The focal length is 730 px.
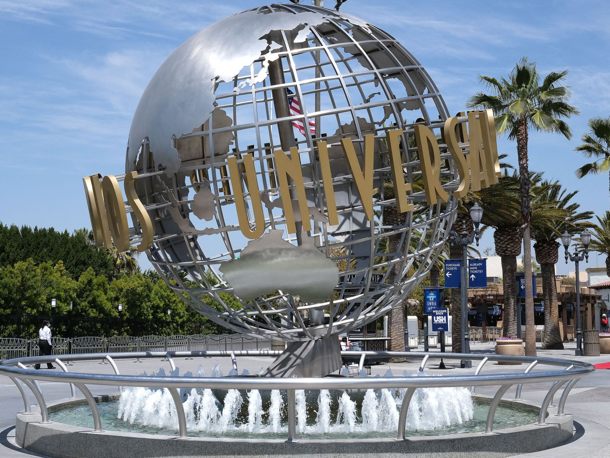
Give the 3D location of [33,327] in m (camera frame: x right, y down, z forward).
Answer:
(-12.59, 4.56, 33.88)

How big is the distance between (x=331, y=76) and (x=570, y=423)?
180 inches

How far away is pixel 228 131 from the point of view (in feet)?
28.4

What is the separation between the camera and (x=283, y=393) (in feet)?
30.9

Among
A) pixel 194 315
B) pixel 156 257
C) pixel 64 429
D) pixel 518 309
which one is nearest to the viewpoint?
pixel 64 429

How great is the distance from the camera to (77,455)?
697cm

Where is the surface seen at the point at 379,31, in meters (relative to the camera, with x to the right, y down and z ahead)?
(0.94, -2.49, 9.19)

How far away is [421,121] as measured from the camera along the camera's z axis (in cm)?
911

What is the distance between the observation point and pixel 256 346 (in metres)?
36.8

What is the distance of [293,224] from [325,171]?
62 centimetres

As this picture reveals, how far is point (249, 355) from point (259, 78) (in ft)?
19.2

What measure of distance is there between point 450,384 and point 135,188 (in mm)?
4387

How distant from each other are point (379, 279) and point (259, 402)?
1161 centimetres

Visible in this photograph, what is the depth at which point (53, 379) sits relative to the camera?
6.83 metres

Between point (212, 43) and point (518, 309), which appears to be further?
point (518, 309)

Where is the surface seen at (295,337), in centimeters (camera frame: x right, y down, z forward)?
(-11, 132, 887)

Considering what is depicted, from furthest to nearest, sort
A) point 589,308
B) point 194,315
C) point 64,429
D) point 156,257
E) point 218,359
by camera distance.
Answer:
point 589,308
point 194,315
point 218,359
point 156,257
point 64,429

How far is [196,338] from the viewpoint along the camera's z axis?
33976 mm

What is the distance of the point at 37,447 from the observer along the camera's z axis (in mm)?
7329

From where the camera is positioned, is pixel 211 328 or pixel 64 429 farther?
pixel 211 328

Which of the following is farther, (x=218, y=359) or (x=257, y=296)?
(x=218, y=359)

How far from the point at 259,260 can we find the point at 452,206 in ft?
8.82

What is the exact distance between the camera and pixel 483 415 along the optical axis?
370 inches
